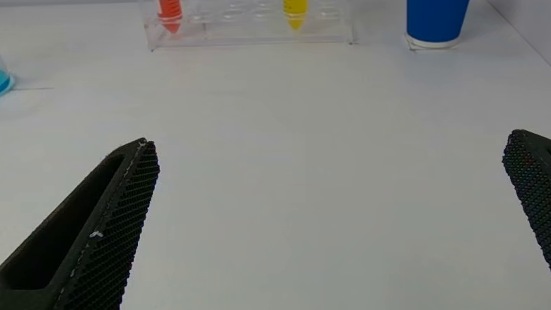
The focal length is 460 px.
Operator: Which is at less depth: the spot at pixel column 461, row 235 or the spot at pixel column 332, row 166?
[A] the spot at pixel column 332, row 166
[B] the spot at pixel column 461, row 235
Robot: B
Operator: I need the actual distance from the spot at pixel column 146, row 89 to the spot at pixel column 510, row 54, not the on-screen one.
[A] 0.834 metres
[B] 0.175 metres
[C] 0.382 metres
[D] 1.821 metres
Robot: C
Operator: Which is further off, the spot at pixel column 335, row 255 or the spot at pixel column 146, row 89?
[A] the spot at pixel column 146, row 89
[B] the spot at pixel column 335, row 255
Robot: A
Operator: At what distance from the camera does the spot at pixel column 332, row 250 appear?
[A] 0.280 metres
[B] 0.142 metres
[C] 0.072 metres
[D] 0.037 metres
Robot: A
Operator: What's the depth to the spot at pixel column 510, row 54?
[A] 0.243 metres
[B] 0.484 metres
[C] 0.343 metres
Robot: B
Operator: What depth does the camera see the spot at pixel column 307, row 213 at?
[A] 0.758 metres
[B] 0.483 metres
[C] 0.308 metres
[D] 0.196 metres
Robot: C
